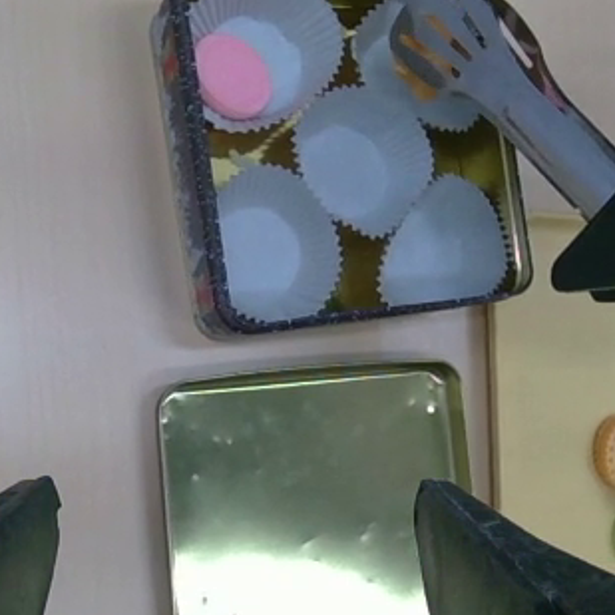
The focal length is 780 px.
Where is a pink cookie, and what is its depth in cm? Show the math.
Position in the image: (233, 66)
Opposite edges: (233, 36), (233, 120)
Size in the image = 120 - 36 = 84 px
Real size ≈ 4.3 cm
Distance from the camera = focal length * real size / size in the image = 780 * 4.3 / 84 = 39.9 cm
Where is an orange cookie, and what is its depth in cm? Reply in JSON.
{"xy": [428, 54], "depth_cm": 35.8}
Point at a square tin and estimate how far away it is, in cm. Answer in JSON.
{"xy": [196, 190], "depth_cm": 35.3}
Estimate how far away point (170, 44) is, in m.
0.355
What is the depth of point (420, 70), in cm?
36.8
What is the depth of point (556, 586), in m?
0.091
